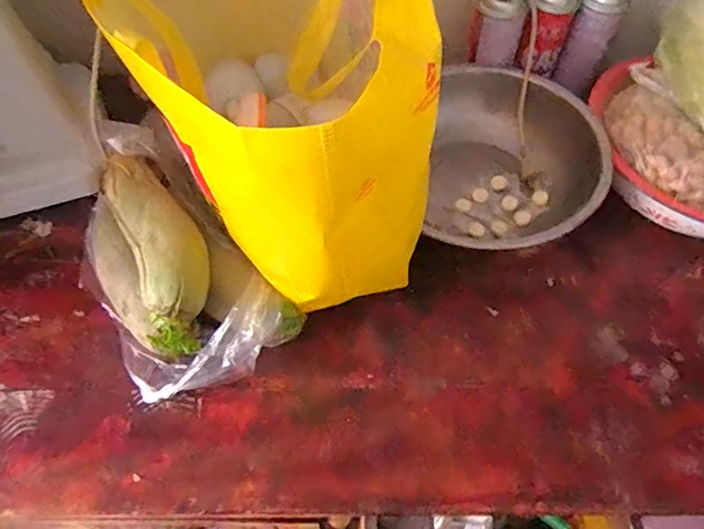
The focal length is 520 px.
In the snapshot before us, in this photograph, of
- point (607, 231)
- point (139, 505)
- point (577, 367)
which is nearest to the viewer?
point (139, 505)

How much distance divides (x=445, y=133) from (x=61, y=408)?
557 millimetres

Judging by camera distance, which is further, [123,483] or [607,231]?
[607,231]

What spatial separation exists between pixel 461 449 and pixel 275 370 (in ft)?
0.68

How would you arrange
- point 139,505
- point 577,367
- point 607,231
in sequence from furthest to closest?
1. point 607,231
2. point 577,367
3. point 139,505

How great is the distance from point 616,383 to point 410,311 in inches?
9.07

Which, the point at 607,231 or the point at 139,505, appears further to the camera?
the point at 607,231

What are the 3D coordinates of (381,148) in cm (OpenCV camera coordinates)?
(2.4, -9.3, 42.0)

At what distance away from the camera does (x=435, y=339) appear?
581 millimetres

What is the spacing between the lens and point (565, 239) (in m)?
0.66

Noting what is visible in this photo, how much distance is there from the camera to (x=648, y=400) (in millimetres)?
541

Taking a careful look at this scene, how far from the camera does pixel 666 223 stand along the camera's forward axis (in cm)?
62.0

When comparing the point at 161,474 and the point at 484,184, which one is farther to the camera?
the point at 484,184

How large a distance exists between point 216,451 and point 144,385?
3.76 inches

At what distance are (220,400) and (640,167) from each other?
53.8 cm

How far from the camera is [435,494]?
1.611ft

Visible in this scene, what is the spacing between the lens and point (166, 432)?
518mm

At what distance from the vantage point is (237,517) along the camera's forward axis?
19.33 inches

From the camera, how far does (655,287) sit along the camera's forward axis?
622 mm

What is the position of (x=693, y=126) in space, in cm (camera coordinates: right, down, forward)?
(38.7, -15.6, 59.3)

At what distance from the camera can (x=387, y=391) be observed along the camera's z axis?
1.796 feet

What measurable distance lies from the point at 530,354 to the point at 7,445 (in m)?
0.55

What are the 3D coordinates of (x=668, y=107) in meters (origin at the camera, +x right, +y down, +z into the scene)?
(0.373, -0.185, 0.615)
